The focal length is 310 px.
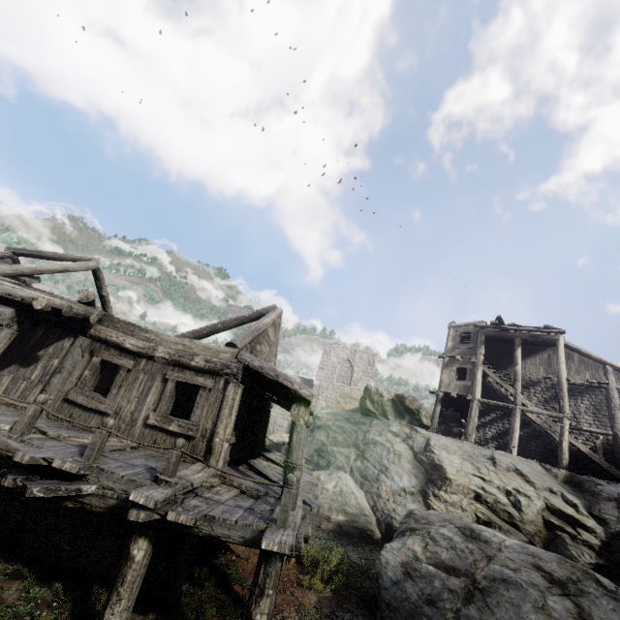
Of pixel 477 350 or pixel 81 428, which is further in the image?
pixel 477 350

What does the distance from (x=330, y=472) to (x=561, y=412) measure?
46.5 ft

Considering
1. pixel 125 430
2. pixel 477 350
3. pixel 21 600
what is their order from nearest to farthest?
pixel 21 600
pixel 125 430
pixel 477 350

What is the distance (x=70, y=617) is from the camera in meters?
5.52

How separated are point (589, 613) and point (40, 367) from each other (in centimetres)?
1344

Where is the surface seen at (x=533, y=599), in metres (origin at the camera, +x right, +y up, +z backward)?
(4.32, -5.59, -5.99)

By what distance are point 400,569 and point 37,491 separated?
8181 mm

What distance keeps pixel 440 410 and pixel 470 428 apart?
9.73ft

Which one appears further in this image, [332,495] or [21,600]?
[332,495]

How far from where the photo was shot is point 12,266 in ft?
36.9

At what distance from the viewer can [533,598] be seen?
19.7 ft

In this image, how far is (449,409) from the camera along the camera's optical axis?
25.2 metres

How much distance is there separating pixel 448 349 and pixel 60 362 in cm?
2291

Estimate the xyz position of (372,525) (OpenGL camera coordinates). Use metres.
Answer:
(2.74, -9.44, -13.58)

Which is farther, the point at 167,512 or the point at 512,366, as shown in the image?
the point at 512,366

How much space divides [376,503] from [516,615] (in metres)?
9.40

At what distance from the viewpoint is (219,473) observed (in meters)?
7.62

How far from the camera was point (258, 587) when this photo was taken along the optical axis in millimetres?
4852

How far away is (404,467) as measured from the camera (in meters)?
15.6

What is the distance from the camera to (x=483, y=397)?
22.6 m

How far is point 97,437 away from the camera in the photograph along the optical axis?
584 cm

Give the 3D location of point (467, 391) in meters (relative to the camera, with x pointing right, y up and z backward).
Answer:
(10.91, -5.67, -21.48)

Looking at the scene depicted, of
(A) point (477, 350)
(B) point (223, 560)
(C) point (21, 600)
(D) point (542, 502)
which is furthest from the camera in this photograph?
(A) point (477, 350)
